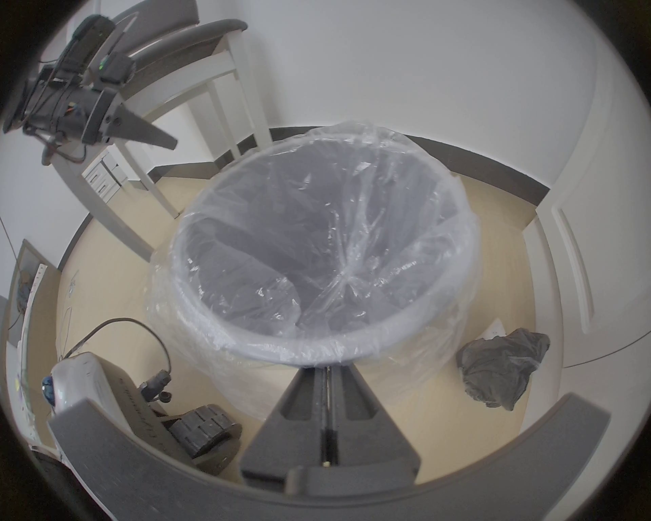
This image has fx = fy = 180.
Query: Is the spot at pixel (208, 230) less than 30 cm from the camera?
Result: yes
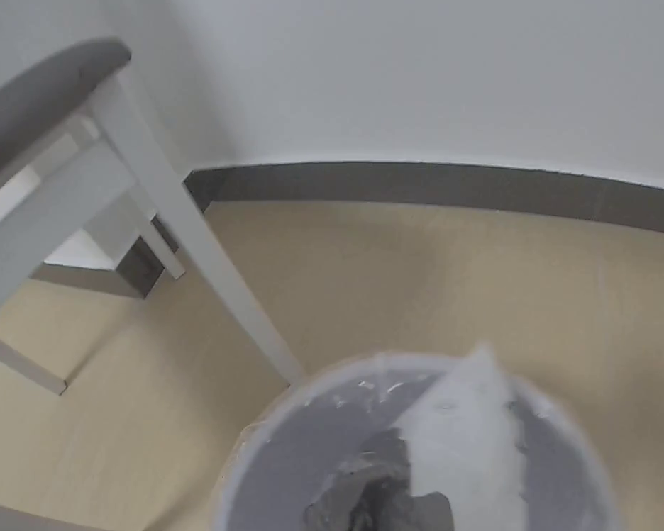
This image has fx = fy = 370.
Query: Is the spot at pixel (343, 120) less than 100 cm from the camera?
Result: yes
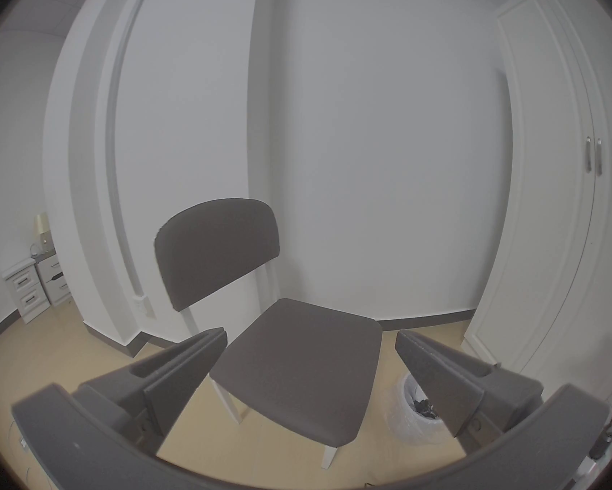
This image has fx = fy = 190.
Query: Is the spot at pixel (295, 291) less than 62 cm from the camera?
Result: no
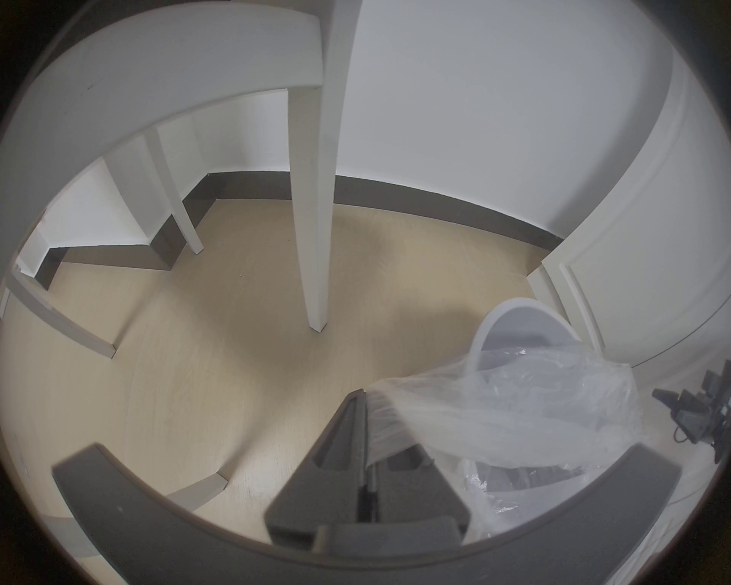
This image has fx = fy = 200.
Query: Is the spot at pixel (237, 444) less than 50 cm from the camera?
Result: yes
